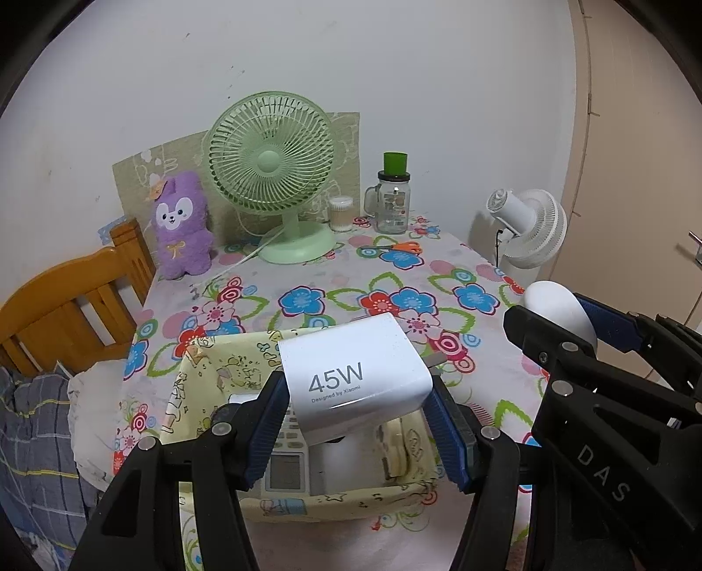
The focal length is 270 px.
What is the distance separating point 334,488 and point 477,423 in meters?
0.19

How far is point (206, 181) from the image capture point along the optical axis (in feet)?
1.59

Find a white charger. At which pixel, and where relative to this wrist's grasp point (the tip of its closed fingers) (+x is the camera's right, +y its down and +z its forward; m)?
[356,378], offset (0.001, -0.008, -0.030)

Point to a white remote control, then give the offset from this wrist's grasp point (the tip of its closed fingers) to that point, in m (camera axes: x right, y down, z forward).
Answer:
(285,466), offset (-0.059, 0.105, 0.073)

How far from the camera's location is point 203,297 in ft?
1.43

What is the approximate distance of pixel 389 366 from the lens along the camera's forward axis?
0.344 feet

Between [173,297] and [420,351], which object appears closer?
[420,351]

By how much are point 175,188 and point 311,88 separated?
36.3 centimetres

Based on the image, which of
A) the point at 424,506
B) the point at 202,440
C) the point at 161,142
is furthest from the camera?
the point at 161,142

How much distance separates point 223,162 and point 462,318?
1.444 feet

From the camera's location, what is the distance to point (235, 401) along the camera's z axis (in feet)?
0.89

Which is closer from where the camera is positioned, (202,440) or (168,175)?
(202,440)

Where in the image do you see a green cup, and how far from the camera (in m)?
[395,164], 0.505 m

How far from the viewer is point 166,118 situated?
14.06 inches

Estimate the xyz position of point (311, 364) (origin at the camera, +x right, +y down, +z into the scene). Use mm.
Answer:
(-17, 23, 105)

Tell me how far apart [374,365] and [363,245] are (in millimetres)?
479

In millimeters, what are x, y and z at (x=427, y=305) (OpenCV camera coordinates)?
(114, -3, 408)

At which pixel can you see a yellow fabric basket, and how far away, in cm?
[342, 501], 12.6 cm

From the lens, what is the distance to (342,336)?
115 millimetres

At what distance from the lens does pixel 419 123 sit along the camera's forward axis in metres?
0.58

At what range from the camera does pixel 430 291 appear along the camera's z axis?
0.44m
